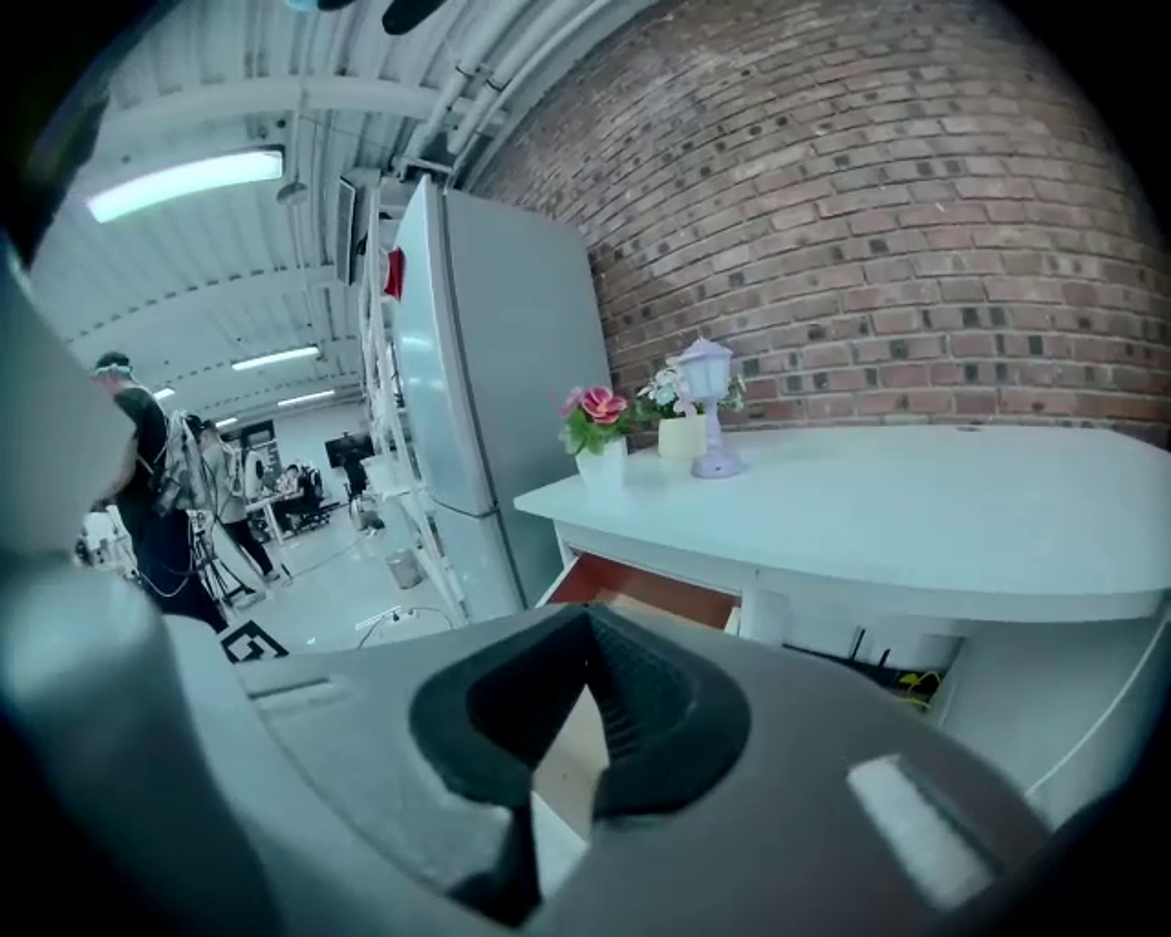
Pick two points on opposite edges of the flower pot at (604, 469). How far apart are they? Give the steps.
True span ≈ 6.4 cm
Edge pixels: (582, 479), (624, 463)
Apparent span = √((624 - 582)² + (479 - 463)²) = 45 px
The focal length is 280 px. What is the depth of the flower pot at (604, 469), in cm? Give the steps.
Distance = focal length × true span / apparent span = 280 × 6.4 / 45 = 39.8 cm
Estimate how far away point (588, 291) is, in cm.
83.1
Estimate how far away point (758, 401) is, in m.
0.660
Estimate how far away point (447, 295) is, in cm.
52.1
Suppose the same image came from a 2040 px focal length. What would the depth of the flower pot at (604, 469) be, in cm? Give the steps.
Distance = focal length × true span / apparent span = 2040 × 6.4 / 45 = 290.1 cm
